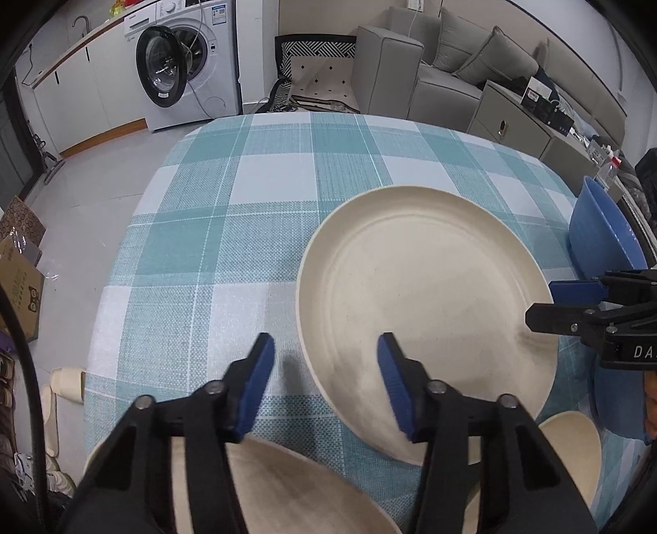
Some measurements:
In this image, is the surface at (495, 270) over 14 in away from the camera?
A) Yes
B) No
B
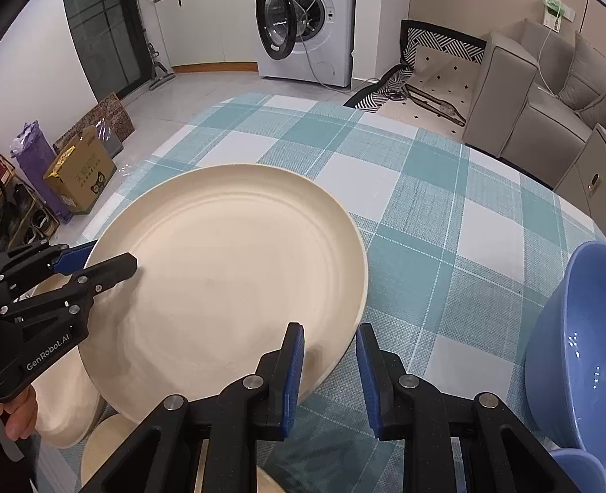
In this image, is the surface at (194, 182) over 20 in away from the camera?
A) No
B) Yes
A
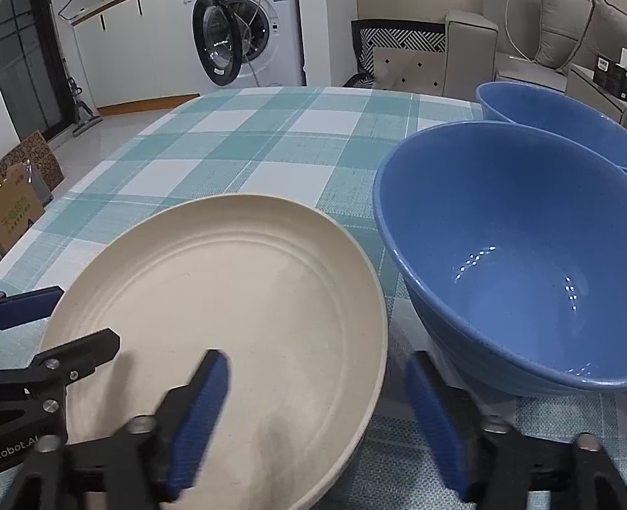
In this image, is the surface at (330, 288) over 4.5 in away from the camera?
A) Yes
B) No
A
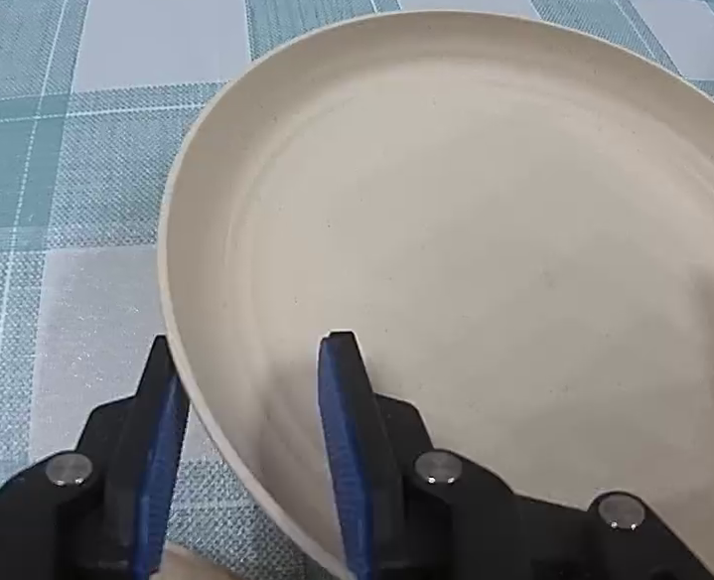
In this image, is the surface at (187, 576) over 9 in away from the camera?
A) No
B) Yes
A
